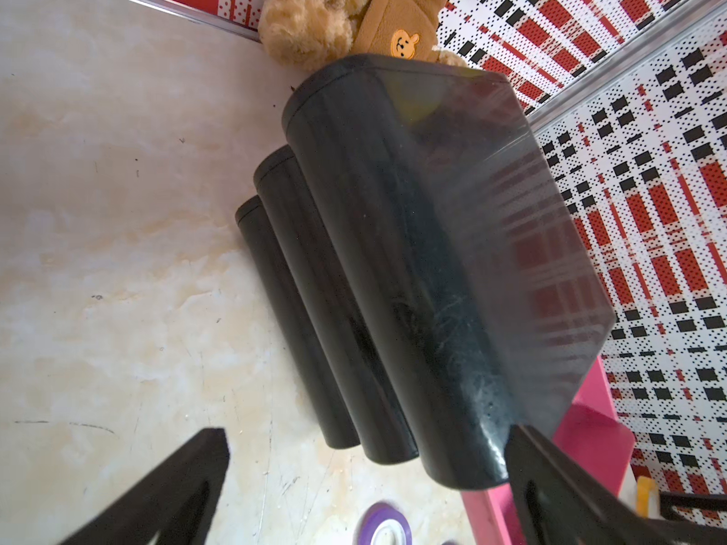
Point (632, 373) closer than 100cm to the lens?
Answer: Yes
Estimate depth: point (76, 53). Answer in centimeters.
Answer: Roughly 24cm from the viewpoint.
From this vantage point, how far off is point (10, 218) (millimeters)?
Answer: It's about 196mm away.
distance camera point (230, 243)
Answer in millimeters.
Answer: I'd estimate 269mm.
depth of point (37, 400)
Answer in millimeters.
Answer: It's 181mm away.
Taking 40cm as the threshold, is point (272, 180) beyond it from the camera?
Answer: No
